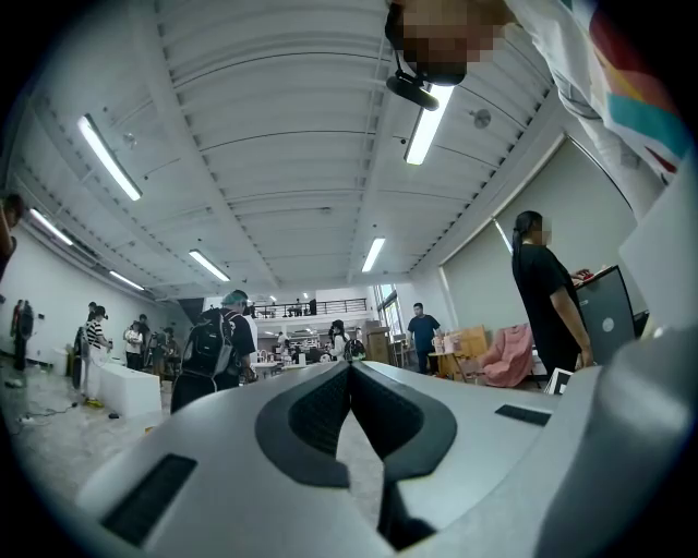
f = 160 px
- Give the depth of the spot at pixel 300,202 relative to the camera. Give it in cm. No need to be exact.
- ~206cm
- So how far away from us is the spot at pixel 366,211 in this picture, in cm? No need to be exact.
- ~225cm
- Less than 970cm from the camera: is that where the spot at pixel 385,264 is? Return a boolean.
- True
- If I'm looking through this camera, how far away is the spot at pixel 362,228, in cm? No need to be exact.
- ~259cm
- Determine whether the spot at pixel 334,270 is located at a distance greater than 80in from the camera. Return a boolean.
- True
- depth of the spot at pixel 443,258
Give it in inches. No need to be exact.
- ~132in
